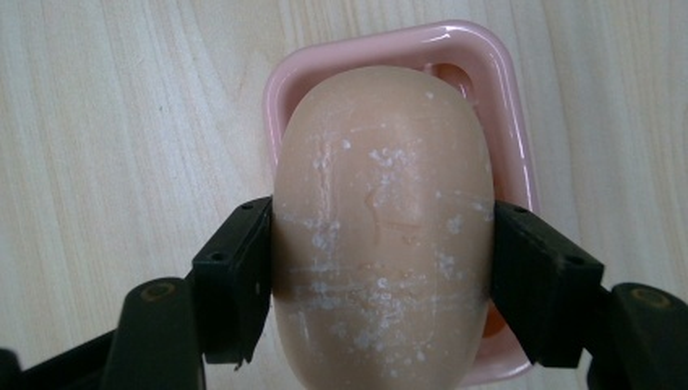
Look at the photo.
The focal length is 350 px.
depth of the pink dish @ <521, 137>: 12 cm
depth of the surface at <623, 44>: 15 cm
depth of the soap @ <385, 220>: 7 cm
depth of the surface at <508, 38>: 15 cm
